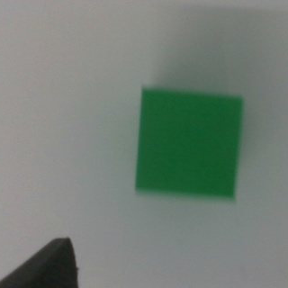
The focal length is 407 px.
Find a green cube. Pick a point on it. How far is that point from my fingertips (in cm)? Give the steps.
Where the fingertips would meet: at (203, 268), depth ≈ 11.9 cm
Green cube: at (190, 143), depth ≈ 19.2 cm
Ahead = object depth − fingertip depth = 19.2 − 11.9 = 7.3 cm
Right of the fingertips ≈ -0.4 cm
Down from the fingertips ≈ -4.0 cm
Straight-line distance = √(ahead² + right² + down²) = √(7.3² + (-0.4)² + (-4.0)²) = 8.3 cm
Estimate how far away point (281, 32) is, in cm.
24.9
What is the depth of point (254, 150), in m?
0.253
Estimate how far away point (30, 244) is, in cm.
25.3
